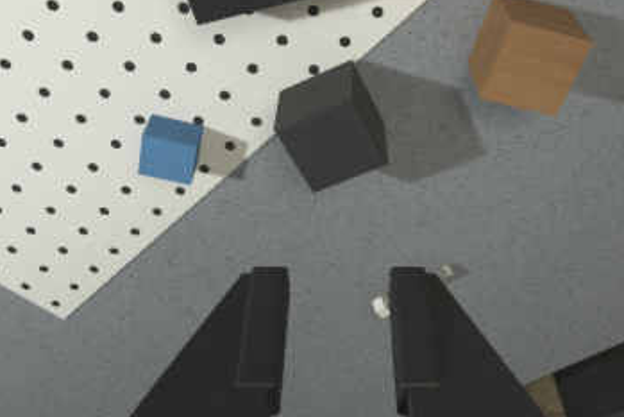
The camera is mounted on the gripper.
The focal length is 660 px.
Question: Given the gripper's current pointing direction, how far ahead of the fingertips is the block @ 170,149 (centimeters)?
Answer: 17.8 cm

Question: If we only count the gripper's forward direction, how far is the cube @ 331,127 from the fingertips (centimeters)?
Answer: 15.9 cm

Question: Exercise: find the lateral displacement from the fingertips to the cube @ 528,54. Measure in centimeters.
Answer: 8.1 cm right

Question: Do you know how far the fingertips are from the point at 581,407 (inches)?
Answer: 16.7 in

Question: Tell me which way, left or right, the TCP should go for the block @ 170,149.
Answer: left

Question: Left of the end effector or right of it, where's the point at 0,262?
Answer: left

